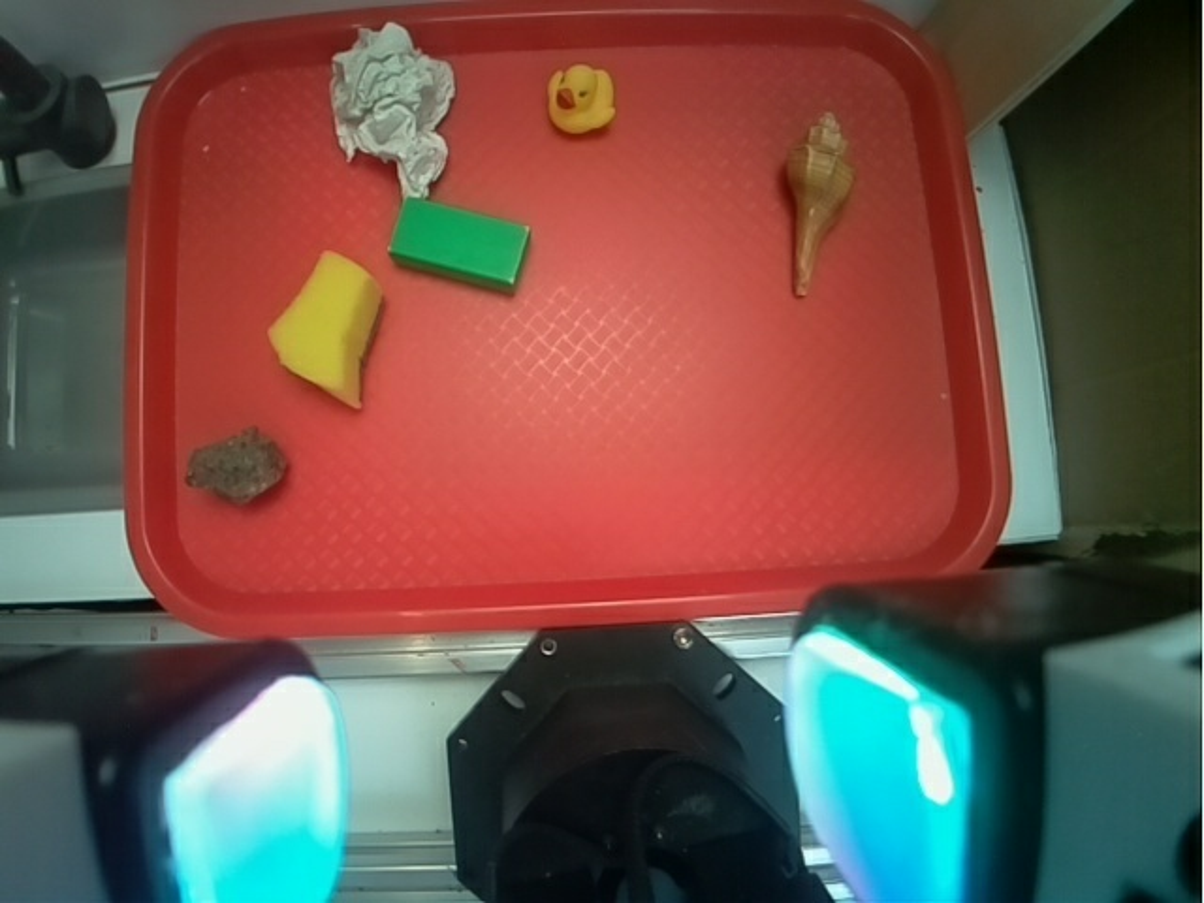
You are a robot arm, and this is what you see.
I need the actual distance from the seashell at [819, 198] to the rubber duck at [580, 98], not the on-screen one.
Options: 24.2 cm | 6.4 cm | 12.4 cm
12.4 cm

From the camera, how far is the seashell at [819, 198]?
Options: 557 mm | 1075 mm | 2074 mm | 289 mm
289 mm

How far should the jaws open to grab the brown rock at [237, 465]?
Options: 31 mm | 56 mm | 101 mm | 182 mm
31 mm

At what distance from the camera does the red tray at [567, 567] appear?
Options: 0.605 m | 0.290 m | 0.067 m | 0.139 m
0.290 m

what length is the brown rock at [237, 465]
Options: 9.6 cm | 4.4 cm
4.4 cm

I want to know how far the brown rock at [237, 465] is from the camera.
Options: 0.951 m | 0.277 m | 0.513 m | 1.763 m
0.277 m

